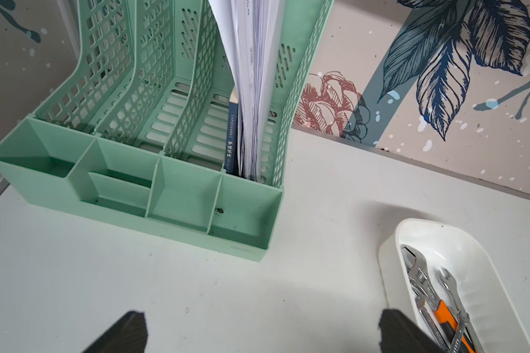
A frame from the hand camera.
How much does the wrist need to advance for the fingertips to be even with the organiser near (115,153), in centimeters?
=> 25.0 cm in the pointing direction.
distance left right from fingers to the organiser near (115,153), in centimeters?
=> Close to 19.5 cm left.
